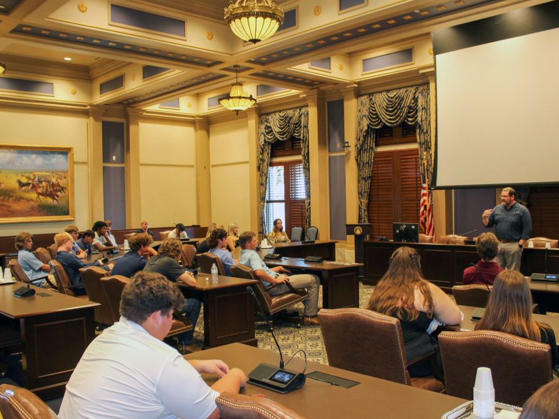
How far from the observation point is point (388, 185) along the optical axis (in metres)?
11.1

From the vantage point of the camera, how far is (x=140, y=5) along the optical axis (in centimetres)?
785

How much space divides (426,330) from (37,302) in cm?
332

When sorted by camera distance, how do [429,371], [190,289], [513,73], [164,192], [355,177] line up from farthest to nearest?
[164,192], [355,177], [513,73], [190,289], [429,371]

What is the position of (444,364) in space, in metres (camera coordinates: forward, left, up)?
(2.60, -0.82, -0.77)

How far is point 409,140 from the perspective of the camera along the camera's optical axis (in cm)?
1066

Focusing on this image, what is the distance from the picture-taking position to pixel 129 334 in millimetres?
1989

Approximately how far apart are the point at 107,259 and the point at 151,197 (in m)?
6.19

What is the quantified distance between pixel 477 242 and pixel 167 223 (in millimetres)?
11003

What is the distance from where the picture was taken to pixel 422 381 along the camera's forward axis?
10.4ft

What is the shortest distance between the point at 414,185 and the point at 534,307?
6.51 meters

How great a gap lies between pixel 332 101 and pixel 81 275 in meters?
7.28

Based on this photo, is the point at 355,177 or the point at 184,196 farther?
the point at 184,196

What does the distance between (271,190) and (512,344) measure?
445 inches

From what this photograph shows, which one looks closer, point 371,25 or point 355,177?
point 371,25

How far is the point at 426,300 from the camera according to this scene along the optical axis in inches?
125

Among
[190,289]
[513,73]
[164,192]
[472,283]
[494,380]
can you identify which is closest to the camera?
[494,380]

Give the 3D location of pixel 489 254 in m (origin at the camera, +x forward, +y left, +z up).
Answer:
(4.65, -1.87, -0.40)

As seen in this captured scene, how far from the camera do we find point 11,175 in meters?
12.2

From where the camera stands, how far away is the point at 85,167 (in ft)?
43.9

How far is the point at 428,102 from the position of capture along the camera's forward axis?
9979 mm

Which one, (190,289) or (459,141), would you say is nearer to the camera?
(190,289)

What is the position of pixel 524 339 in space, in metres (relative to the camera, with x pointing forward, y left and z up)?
(2.35, -1.10, -0.59)
